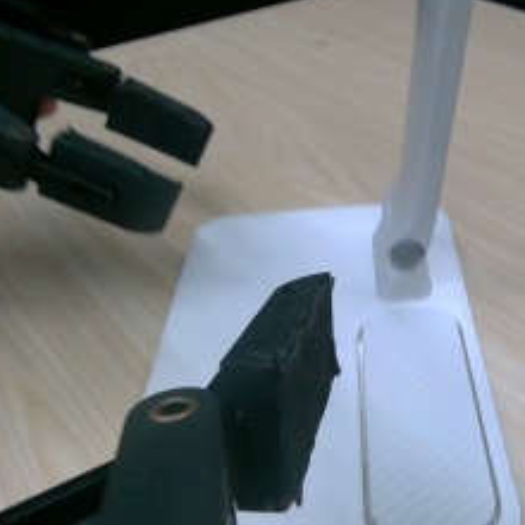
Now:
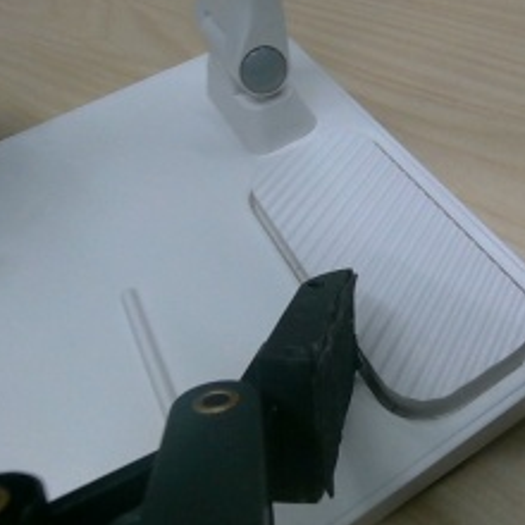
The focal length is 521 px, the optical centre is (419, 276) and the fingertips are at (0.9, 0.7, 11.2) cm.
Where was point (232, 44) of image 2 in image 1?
[396, 229]
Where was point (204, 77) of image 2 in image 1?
[374, 227]
